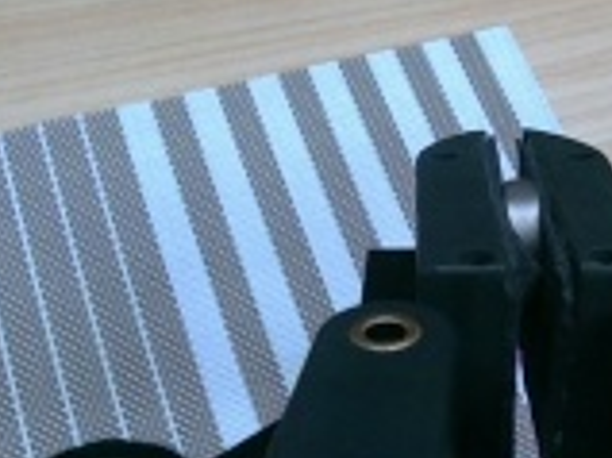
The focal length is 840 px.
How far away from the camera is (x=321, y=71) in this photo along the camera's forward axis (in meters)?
0.31

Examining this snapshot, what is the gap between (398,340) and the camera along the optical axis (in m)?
0.08

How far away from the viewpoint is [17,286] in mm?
271

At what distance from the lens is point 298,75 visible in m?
0.31

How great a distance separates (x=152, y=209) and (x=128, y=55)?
2.46 inches

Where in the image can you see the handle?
[517,213]

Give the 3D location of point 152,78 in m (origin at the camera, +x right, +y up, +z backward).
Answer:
(-0.052, 0.052, -0.307)

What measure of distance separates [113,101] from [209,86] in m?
0.03

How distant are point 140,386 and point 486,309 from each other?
19.0 cm

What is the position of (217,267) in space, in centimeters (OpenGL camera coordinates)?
(-2.7, -1.2, -27.6)

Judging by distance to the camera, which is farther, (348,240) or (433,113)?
(433,113)

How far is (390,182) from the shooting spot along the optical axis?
0.957 ft

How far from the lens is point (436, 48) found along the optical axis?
319 mm

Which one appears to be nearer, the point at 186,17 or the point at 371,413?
the point at 371,413

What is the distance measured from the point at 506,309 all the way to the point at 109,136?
0.23 metres

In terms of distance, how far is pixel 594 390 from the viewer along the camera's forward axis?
0.275 ft

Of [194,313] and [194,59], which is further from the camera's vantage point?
[194,59]

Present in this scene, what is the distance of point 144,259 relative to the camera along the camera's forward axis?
276mm
